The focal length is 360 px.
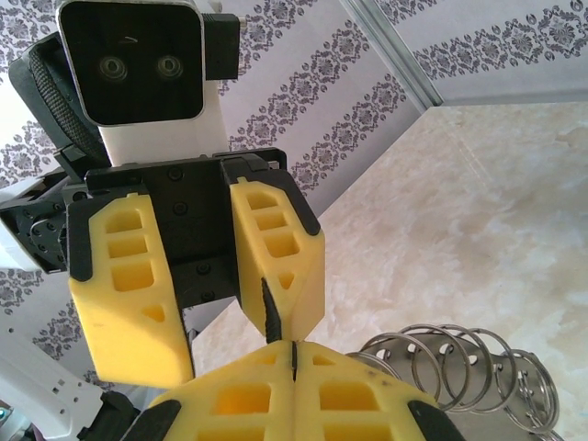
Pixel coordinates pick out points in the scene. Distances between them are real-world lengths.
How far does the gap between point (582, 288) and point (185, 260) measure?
30.6cm

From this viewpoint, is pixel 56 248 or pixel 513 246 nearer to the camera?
pixel 56 248

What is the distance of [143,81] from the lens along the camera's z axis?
12.7cm

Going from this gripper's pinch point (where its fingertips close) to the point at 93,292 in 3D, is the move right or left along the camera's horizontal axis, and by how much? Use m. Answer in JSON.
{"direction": "left", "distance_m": 0.054}

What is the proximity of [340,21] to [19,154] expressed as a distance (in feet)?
2.15

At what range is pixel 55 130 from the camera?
8.19 inches

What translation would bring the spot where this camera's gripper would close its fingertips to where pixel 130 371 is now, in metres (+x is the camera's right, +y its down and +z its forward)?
(-0.046, 0.005, 0.005)

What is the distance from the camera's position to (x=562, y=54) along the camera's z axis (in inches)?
17.84

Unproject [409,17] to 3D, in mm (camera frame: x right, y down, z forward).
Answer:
(205, -369, 639)

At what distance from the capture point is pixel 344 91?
74.6cm

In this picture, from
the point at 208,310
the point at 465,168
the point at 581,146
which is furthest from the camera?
the point at 208,310

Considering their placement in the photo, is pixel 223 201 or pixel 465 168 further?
pixel 465 168

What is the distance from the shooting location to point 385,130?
78.8cm

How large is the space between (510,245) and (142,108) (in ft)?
1.19

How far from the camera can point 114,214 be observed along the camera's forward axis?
0.387ft

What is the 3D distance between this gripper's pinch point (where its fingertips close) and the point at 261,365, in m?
0.02

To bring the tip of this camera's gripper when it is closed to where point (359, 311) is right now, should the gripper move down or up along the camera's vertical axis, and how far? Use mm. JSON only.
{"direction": "down", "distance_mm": 76}

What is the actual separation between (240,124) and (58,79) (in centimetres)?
55.4

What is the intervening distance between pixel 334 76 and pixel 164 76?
66.6 centimetres

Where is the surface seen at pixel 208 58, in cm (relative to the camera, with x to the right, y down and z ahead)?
(-3.2, -6.2, 13.5)

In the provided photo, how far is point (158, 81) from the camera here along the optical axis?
0.424ft

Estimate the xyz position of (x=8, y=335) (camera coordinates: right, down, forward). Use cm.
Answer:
(-32.1, 12.5, 40.2)

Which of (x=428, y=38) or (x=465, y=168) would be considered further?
(x=428, y=38)

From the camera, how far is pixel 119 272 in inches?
4.04

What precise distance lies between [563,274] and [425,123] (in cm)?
46.4

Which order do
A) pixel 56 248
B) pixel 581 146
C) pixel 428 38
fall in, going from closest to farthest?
pixel 56 248 → pixel 581 146 → pixel 428 38

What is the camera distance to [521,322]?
0.30m
